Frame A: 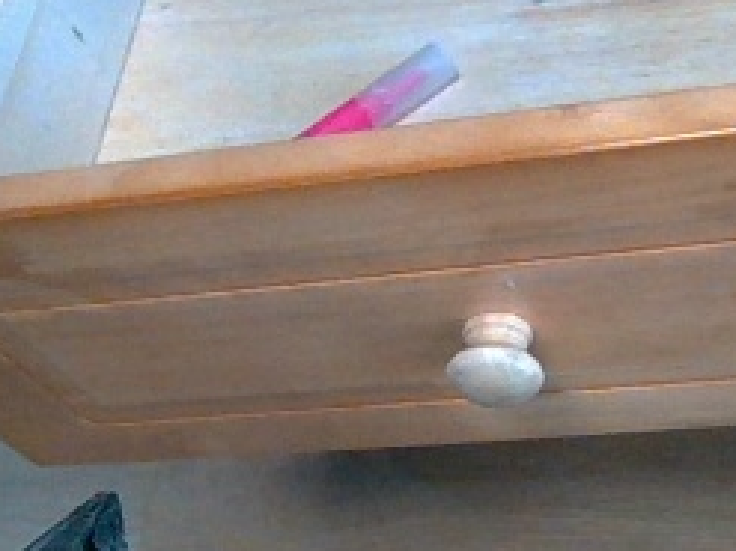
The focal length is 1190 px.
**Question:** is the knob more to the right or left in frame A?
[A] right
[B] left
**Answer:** A

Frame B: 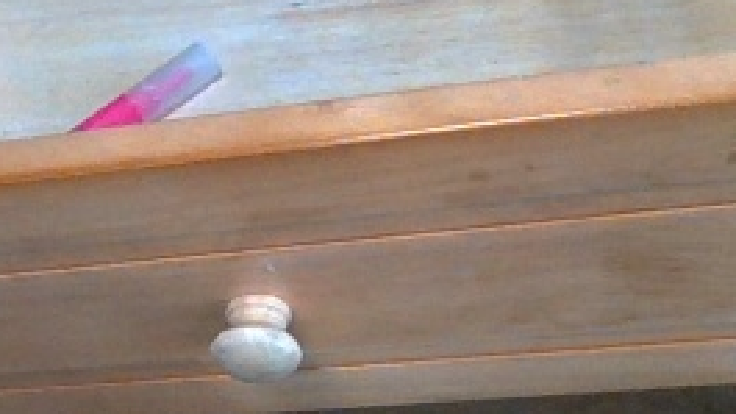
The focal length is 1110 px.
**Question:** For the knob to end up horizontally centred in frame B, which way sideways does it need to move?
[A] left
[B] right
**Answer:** B

